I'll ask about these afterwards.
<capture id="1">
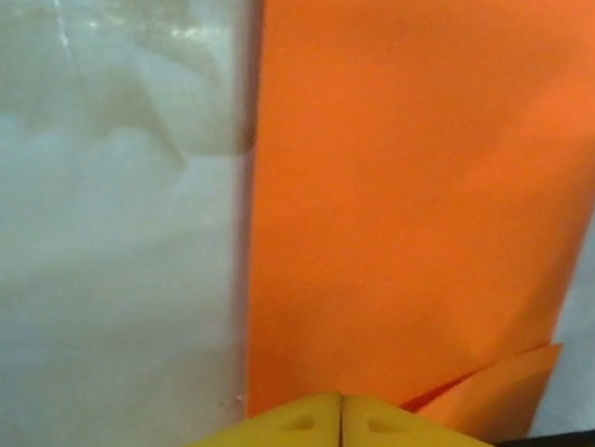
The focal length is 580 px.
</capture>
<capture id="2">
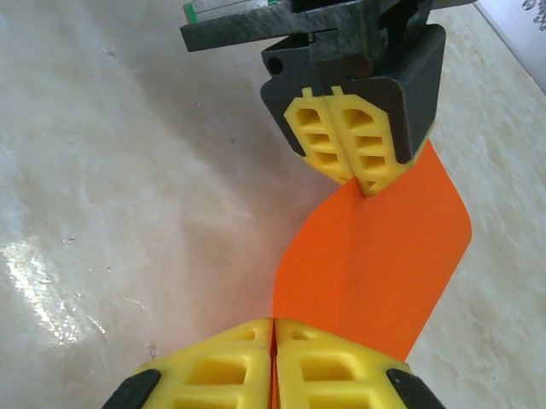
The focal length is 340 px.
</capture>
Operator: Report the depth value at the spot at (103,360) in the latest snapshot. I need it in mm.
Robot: I'd estimate 109 mm.
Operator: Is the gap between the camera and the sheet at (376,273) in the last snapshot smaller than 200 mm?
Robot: yes
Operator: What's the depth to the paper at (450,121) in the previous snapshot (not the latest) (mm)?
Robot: About 102 mm from the camera.
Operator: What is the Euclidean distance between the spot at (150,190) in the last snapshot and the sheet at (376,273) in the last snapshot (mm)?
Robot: Approximately 109 mm.
